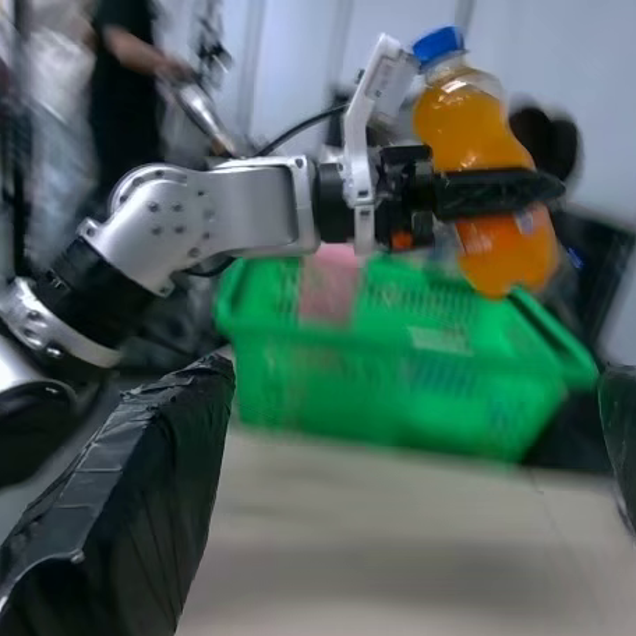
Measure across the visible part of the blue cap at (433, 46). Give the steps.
Physical size ≈ 3.0 cm
Opposite edges: (414, 55), (460, 34)
Size in the image = √((460 − 414)² + (55 − 34)²) = 51 px
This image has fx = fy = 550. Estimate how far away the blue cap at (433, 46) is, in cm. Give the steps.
Depth = focal length × physical size / size in the image = 550 × 3.0 / 51 = 32.4 cm
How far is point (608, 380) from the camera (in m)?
0.100
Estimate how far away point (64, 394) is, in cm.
30.3
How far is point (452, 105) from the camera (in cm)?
32.5
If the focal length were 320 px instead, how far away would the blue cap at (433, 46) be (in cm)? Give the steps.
Depth = focal length × physical size / size in the image = 320 × 3.0 / 51 = 18.8 cm
